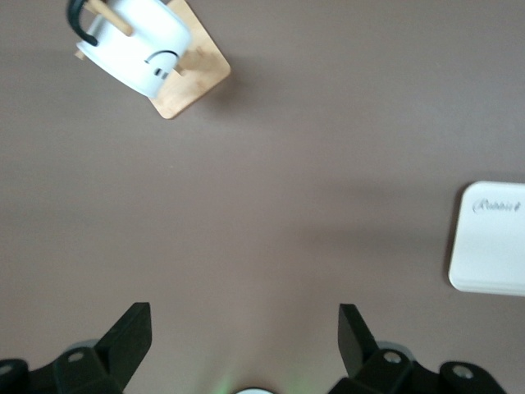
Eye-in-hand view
Tell me the sideways distance I'd have to cover to line up with the white cup at <141, 59>. Report lengths in inches. Return JSON. Use signs: + is right. Answer: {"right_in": -4.7}
Please report the distance between the lens and the white cup at <141, 59>. Report lengths in inches. Return JSON. Answer: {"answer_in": 13.0}
